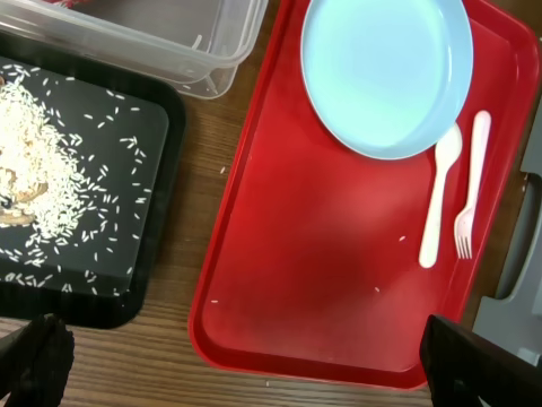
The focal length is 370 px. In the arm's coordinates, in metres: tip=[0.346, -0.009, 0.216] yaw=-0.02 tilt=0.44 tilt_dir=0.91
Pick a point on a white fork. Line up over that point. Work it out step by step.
White fork: at (483, 119)
Where the gripper would land: (172, 216)
Offset right in the picture ≈ 0.323 m
Offset up in the picture ≈ 0.095 m
Picture right, in the arm's axes = (cos(yaw), sin(yaw)) = (cos(-0.02), sin(-0.02)) = (1.000, -0.020)
Picture up, in the arm's axes = (-sin(yaw), cos(yaw)) = (0.020, 1.000)
Move = offset right * picture right + offset up * picture up = 0.323 * (1.000, -0.020) + 0.095 * (0.020, 1.000) = (0.325, 0.089) m
Goal = tip + move = (0.346, -0.009) + (0.325, 0.089) = (0.671, 0.080) m
Length of the move = sqrt(0.325^2 + 0.089^2) = 0.337 m
Lined up before moving (within 0.02 m)? 0.337 >= 0.02, so no
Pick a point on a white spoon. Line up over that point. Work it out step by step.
White spoon: at (447, 150)
Where the gripper would land: (172, 216)
Offset right in the picture ≈ 0.279 m
Offset up in the picture ≈ 0.062 m
Picture right, in the arm's axes = (cos(yaw), sin(yaw)) = (cos(-0.02), sin(-0.02)) = (1.000, -0.020)
Picture up, in the arm's axes = (-sin(yaw), cos(yaw)) = (0.020, 1.000)
Move = offset right * picture right + offset up * picture up = 0.279 * (1.000, -0.020) + 0.062 * (0.020, 1.000) = (0.280, 0.056) m
Goal = tip + move = (0.346, -0.009) + (0.280, 0.056) = (0.626, 0.047) m
Length of the move = sqrt(0.280^2 + 0.056^2) = 0.286 m
Lined up before moving (within 0.02 m)? 0.286 >= 0.02, so no
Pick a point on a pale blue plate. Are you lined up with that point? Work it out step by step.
Pale blue plate: at (387, 55)
Where the gripper would land: (172, 216)
Offset right in the picture ≈ 0.203 m
Offset up in the picture ≈ 0.149 m
Picture right, in the arm's axes = (cos(yaw), sin(yaw)) = (cos(-0.02), sin(-0.02)) = (1.000, -0.020)
Picture up, in the arm's axes = (-sin(yaw), cos(yaw)) = (0.020, 1.000)
Move = offset right * picture right + offset up * picture up = 0.203 * (1.000, -0.020) + 0.149 * (0.020, 1.000) = (0.206, 0.145) m
Goal = tip + move = (0.346, -0.009) + (0.206, 0.145) = (0.552, 0.136) m
Length of the move = sqrt(0.206^2 + 0.145^2) = 0.252 m
Lined up (within 0.02 m)? 0.252 >= 0.02, so no
